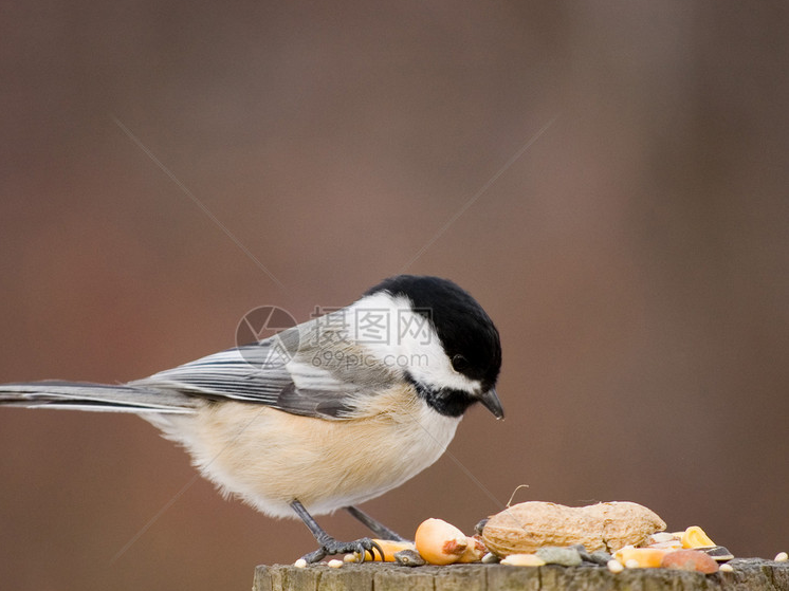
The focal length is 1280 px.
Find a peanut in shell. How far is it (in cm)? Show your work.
Position in the image: (568, 527)
Opposite edges: (481, 533), (663, 522)
Apparent span = √((663 - 481)² + (533 - 522)²) = 182 px
Real span ≈ 3.8 cm
Depth = focal length × real span / apparent span = 1280 × 3.8 / 182 = 26.7 cm
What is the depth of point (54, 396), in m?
0.325
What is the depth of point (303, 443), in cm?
32.8
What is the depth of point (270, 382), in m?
0.341
